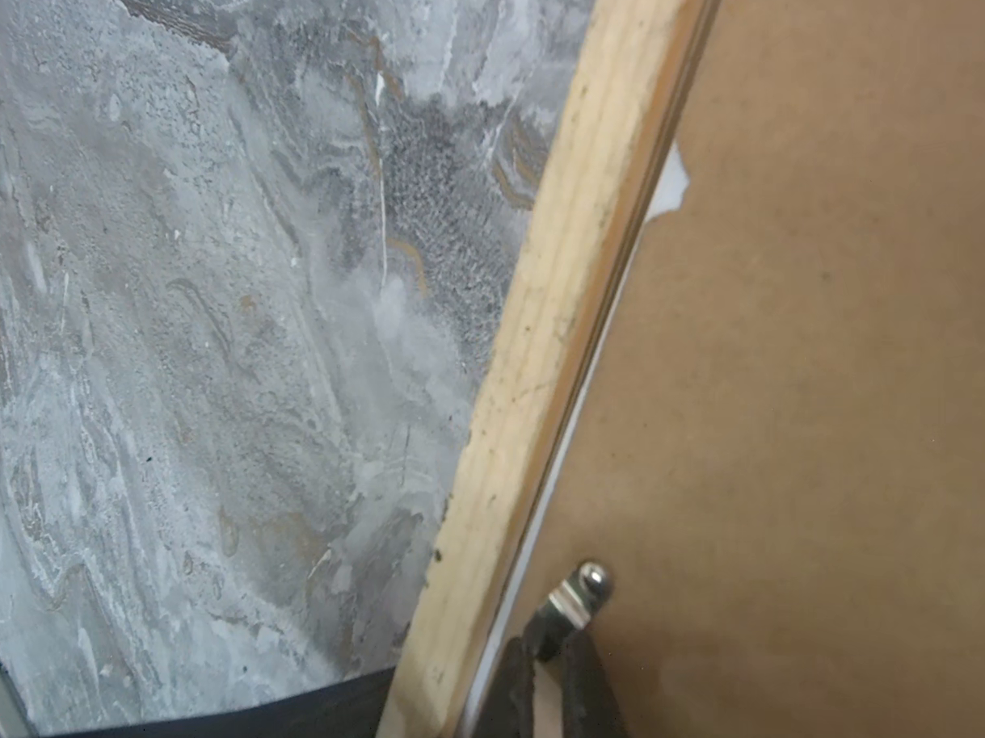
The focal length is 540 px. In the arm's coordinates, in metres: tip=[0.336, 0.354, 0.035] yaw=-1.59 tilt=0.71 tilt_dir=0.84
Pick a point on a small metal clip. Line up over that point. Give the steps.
Small metal clip: pixel (576, 596)
Spot straight below the gripper: (561, 649)
Gap right in the image ≈ 0.001 m
Gap up in the image ≈ 0.008 m
Image right, in the arm's axes = (cos(yaw), sin(yaw)) = (cos(-1.59), sin(-1.59)) = (-0.019, -1.000)
Image up, in the arm's axes = (-sin(yaw), cos(yaw)) = (1.000, -0.019)
Move = gap right · image right + gap up · image up = 0.001 · (-0.019, -1.000) + 0.008 · (1.000, -0.019) = (0.008, -0.001) m
Target = tip + move = (0.336, 0.354) + (0.008, -0.001) = (0.344, 0.353) m
Length of the move = √(0.008² + (-0.001)²) = 0.008 m
Lined up before moving (within 0.02 m)? 0.008 < 0.02, so yes
